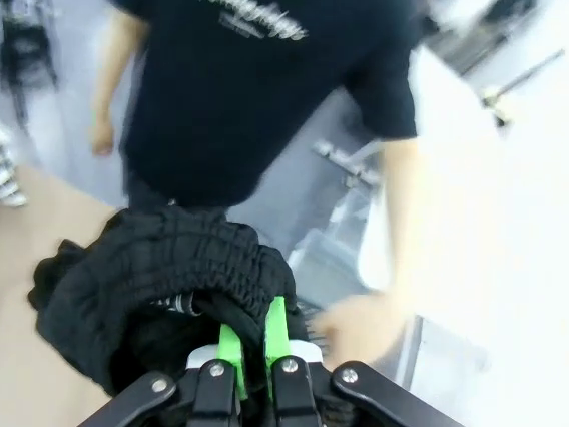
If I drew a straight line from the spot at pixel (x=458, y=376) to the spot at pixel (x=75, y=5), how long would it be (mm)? About 3093 mm.
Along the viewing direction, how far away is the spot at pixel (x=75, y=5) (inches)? About 70.4 in.
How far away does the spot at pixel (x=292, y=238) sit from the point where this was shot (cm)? About 187.8 cm.
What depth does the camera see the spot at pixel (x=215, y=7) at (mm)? About 403 mm.
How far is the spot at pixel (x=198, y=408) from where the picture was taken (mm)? About 82 mm.
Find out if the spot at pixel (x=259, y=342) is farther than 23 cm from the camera Nope.
